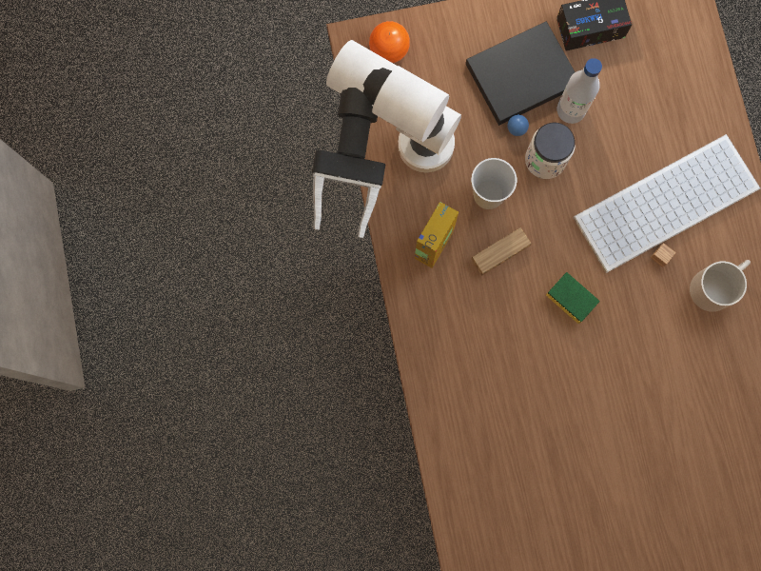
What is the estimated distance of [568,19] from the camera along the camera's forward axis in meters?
2.045

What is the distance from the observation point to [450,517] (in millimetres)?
1941

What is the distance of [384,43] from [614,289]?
0.673 metres

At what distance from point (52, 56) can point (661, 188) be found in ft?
6.478

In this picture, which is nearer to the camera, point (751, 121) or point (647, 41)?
point (647, 41)

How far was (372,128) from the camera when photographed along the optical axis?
2077 mm

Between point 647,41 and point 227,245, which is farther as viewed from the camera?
point 227,245

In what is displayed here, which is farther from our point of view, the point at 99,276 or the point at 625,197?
the point at 99,276

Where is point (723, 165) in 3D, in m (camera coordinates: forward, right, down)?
(2.039, 0.690, -0.242)

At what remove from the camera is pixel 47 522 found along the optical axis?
287.2 cm

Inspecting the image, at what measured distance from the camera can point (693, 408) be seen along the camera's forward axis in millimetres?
1972

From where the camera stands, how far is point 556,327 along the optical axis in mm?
2002

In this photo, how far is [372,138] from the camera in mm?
2073

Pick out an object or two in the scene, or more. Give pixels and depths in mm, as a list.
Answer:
- bottle [579, 92]: 1926 mm
- box [593, 22]: 2044 mm

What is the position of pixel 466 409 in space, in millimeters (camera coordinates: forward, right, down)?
(1976, 168, 242)

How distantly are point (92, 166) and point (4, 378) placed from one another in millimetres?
677

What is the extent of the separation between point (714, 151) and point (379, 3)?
4.657 ft

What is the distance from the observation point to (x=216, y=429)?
2.914m
